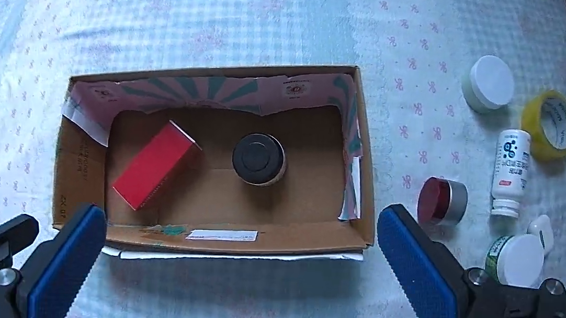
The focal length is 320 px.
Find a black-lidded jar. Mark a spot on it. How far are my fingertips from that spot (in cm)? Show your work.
Where the fingertips would meet: at (243, 205), depth ≈ 12.9 cm
Black-lidded jar: at (258, 158), depth ≈ 32.7 cm
Ahead = object depth - fingertip depth = 32.7 - 12.9 = 19.8 cm
Right of the fingertips ≈ 1.8 cm
Down from the fingertips ≈ 0.6 cm
Straight-line distance = sqrt(ahead^2 + right^2 + down^2) = sqrt(19.8^2 + 1.8^2 + 0.6^2) = 19.9 cm
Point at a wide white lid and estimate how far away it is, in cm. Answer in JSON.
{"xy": [490, 78], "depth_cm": 31.4}
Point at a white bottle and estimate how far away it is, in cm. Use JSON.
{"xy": [514, 142], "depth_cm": 28.5}
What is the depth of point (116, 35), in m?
0.46
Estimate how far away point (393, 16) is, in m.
0.40
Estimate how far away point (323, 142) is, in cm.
36.5
